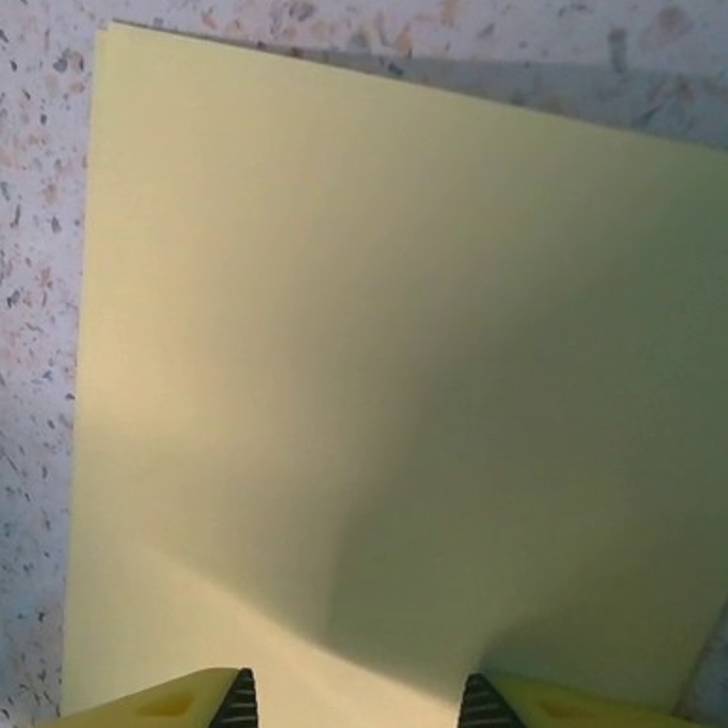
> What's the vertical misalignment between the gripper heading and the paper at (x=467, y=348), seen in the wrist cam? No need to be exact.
4 cm up
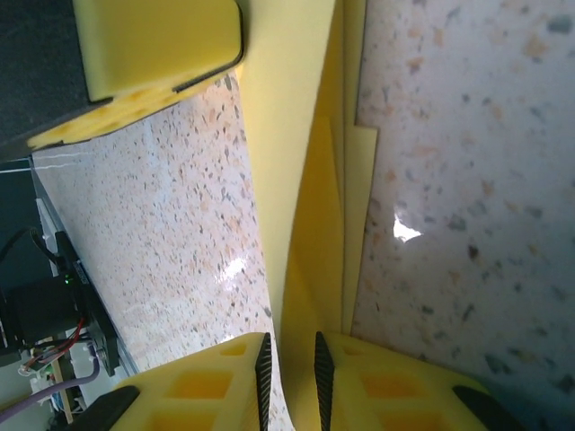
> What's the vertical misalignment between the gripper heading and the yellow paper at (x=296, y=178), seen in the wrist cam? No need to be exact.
4 cm up
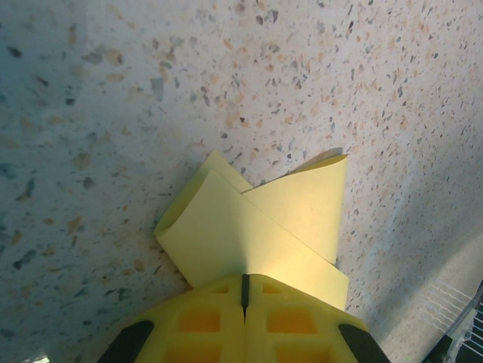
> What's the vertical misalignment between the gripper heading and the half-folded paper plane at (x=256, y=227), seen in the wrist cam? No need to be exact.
2 cm up
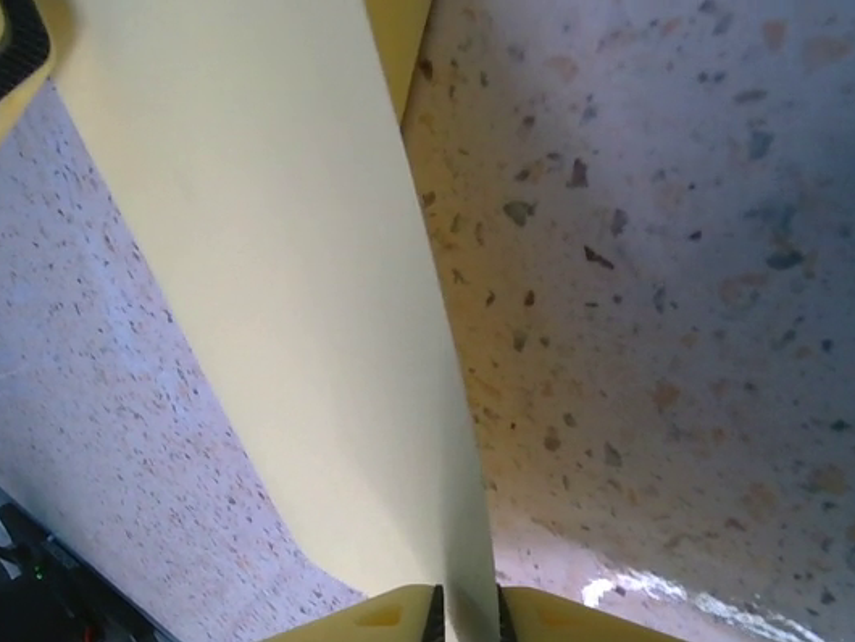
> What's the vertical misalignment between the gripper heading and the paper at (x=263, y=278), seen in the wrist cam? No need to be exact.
4 cm up
